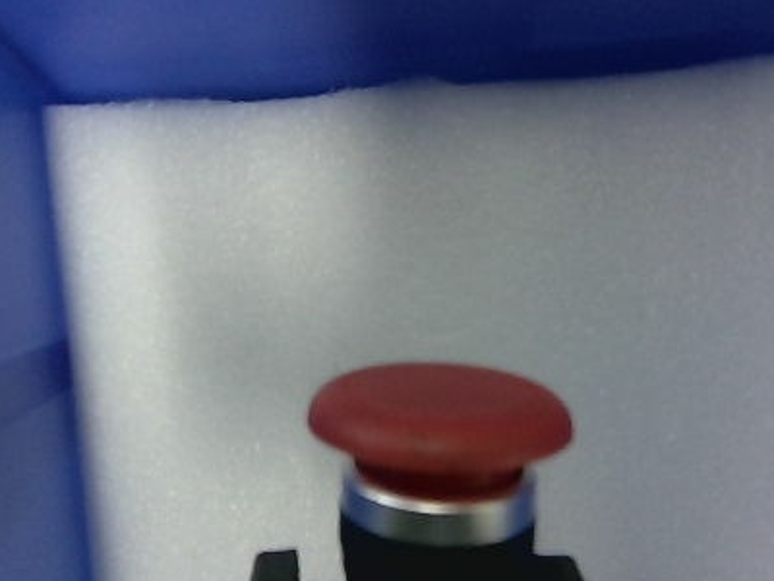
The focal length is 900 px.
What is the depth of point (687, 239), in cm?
19.9
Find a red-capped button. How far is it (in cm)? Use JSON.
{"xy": [426, 430], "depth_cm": 14.0}
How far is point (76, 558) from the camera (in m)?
0.204
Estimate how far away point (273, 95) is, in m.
0.203
